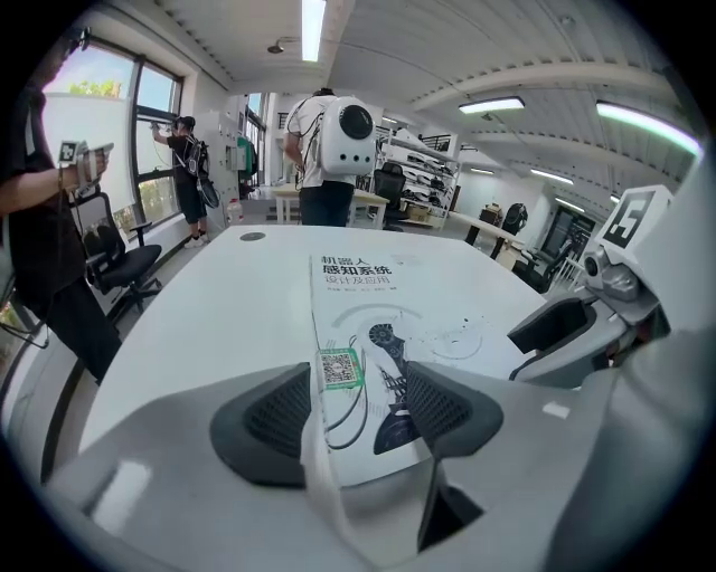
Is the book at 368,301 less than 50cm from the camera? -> Yes
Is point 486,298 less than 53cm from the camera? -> Yes
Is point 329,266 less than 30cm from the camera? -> Yes
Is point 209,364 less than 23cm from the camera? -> Yes
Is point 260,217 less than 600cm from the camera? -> Yes
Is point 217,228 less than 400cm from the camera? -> Yes
